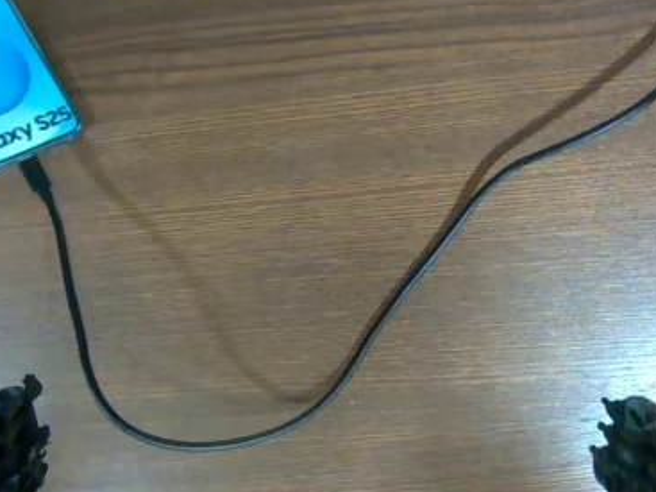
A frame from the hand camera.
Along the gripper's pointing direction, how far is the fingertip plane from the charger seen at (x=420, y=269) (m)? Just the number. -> 0.201
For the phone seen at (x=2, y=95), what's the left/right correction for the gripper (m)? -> left: 0.175
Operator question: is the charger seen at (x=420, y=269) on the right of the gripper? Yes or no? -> Yes
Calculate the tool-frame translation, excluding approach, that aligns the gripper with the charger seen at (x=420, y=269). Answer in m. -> right: 0.054 and down: 0.087
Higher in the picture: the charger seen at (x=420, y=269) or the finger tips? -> The charger seen at (x=420, y=269)
